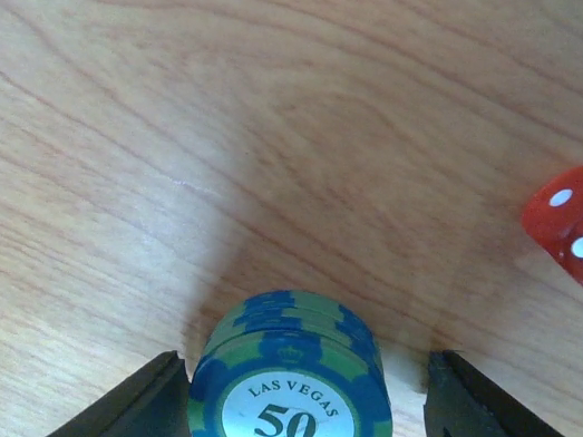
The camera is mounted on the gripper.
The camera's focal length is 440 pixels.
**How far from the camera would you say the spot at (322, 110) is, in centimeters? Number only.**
8

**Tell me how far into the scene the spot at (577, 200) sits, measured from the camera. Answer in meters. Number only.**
0.07

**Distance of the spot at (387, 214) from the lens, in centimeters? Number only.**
8

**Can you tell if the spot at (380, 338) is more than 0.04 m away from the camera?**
Yes

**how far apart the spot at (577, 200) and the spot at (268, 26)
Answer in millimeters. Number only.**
59

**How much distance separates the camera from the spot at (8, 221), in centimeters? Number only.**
10

